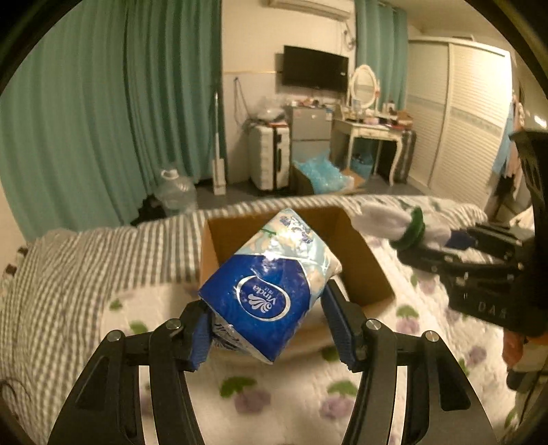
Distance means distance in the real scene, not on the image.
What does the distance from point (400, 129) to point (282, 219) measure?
2.42m

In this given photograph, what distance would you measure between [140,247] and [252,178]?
173.5 cm

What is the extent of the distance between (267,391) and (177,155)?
2.10m

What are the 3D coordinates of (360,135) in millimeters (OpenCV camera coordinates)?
(846, -906, 1752)

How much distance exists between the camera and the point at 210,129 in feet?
5.99

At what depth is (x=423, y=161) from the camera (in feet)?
6.65

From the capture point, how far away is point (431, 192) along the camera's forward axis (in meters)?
2.01

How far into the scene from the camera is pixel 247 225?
313mm

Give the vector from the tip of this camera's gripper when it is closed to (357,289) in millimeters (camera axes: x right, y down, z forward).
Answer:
(128, 53, 158)

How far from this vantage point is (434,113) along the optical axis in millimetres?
1633

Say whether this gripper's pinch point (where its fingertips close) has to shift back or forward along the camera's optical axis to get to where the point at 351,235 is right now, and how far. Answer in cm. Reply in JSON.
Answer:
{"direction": "forward", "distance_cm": 17.4}

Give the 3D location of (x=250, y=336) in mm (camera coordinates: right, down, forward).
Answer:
(-9, 44, 79)

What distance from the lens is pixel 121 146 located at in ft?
4.29

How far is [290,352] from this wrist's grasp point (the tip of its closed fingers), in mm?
124

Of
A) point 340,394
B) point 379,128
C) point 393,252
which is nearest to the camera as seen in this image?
point 340,394

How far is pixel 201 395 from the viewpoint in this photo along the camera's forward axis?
0.650 feet

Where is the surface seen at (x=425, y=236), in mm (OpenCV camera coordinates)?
(112, 5, 124)

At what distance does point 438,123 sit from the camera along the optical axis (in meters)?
1.63

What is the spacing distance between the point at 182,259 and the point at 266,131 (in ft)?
4.76

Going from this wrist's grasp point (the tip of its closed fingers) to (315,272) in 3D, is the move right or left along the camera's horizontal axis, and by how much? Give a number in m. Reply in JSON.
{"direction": "right", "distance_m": 0.021}

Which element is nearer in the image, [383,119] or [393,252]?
[393,252]

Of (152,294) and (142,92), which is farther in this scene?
(142,92)

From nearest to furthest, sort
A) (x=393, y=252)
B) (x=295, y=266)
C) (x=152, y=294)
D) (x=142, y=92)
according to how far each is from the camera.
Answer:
(x=295, y=266) → (x=152, y=294) → (x=393, y=252) → (x=142, y=92)

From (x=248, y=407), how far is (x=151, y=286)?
23.2 cm

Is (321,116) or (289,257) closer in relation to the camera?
(289,257)

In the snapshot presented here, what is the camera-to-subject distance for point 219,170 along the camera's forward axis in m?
1.92

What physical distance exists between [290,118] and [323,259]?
1750 mm
